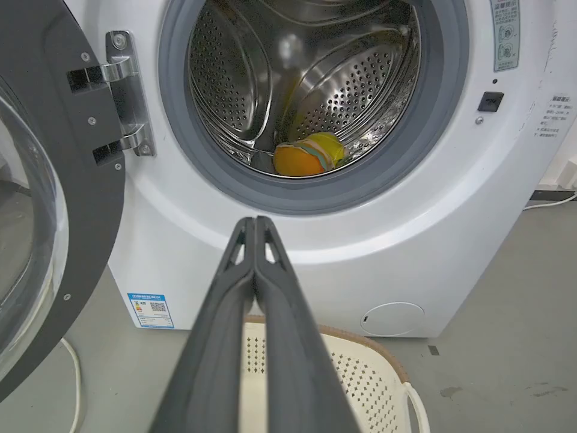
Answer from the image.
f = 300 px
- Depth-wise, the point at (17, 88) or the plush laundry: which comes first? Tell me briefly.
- The point at (17, 88), it seems.
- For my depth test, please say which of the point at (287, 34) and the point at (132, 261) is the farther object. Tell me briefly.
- The point at (287, 34) is further away.
